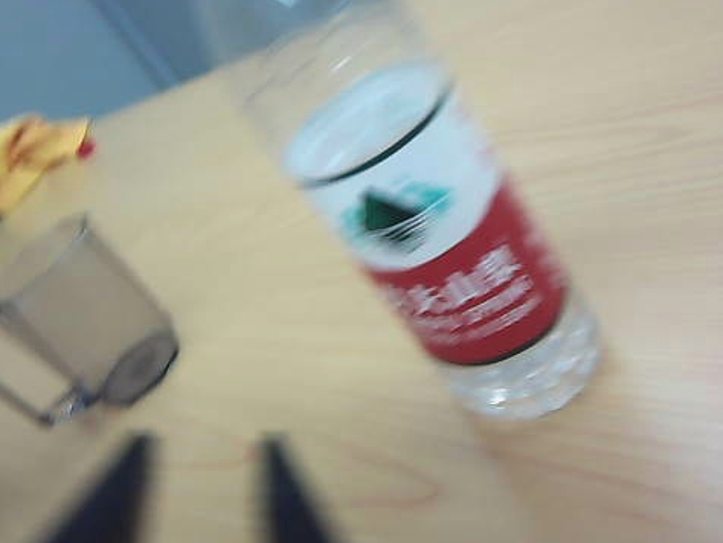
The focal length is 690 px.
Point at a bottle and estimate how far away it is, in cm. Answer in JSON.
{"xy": [363, 118], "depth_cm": 19.9}
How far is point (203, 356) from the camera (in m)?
0.422
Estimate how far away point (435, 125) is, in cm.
20.5
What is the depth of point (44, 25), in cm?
258.6
